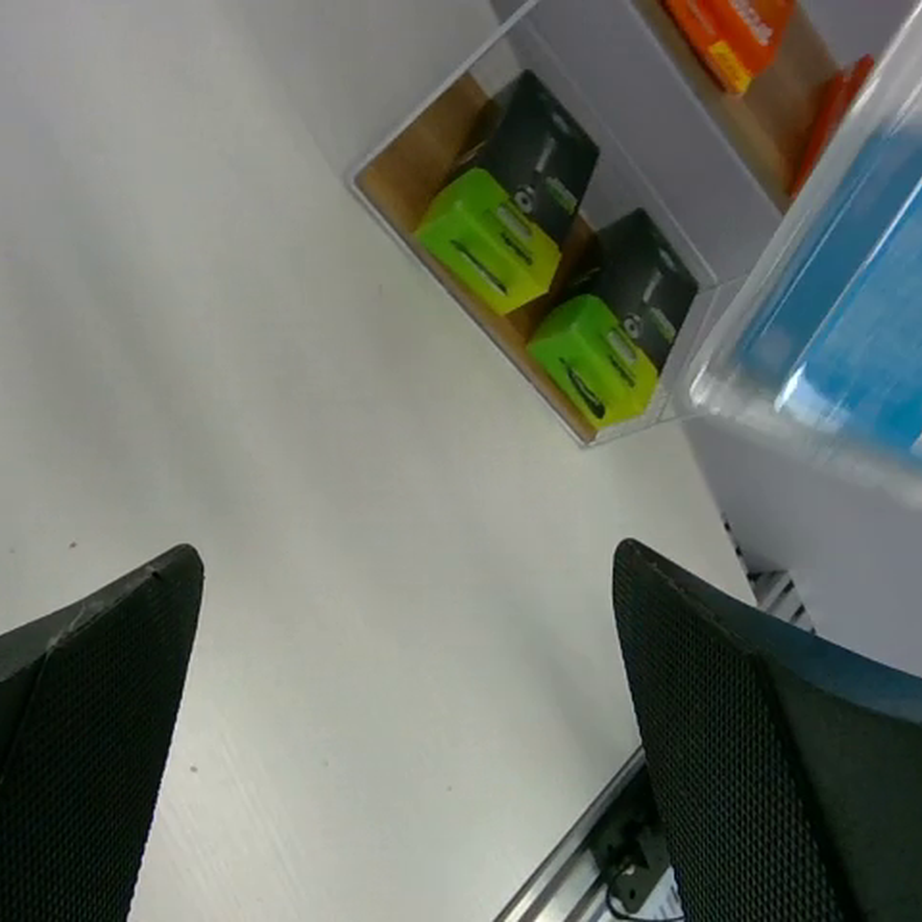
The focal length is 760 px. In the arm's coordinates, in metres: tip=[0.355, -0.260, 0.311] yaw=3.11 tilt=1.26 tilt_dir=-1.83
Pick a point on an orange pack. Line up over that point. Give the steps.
Orange pack: at (732, 33)
Spot straight below the gripper: (71, 650)
Gap right in the image ≈ 0.220 m
Gap up in the image ≈ 0.294 m
Image right, in the arm's axes = (cos(yaw), sin(yaw)) = (cos(3.11), sin(3.11)) = (-1.000, 0.032)
Image up, in the arm's axes = (-sin(yaw), cos(yaw)) = (-0.032, -1.000)
Move = gap right × image right + gap up × image up = 0.220 × (-1.000, 0.032) + 0.294 × (-0.032, -1.000) = (-0.229, -0.287) m
Target = tip + move = (0.355, -0.260) + (-0.229, -0.287) = (0.126, -0.547) m
Distance to move = √((-0.229)² + (-0.287)²) = 0.367 m
Lined up to begin with (within 0.02 m)? 0.367 ≥ 0.02, so no
